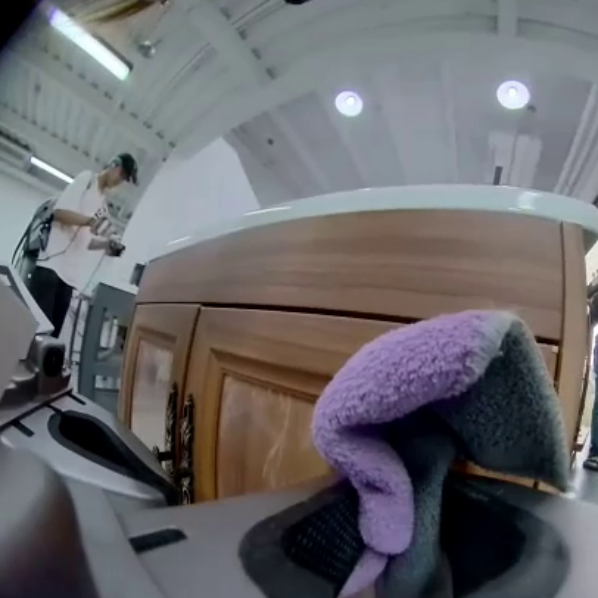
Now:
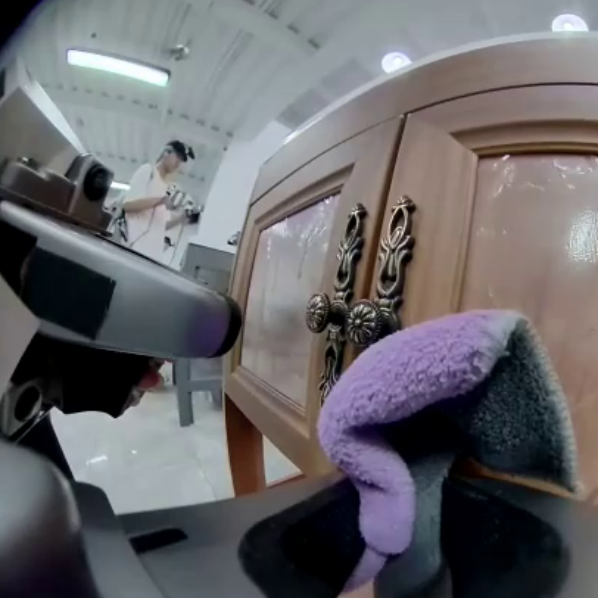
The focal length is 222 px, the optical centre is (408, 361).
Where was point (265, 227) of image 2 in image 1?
[142, 340]
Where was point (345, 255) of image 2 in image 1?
[168, 422]
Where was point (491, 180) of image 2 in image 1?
[222, 401]
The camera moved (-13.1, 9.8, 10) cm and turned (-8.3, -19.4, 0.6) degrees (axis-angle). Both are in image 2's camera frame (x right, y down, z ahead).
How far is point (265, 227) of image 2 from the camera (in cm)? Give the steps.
In image 1: (142, 340)
Lens distortion: too large to triangulate
Depth ≈ 22.1 cm
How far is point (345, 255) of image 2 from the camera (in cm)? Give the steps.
In image 1: (168, 422)
Lens distortion: too large to triangulate
Depth ≈ 12.4 cm
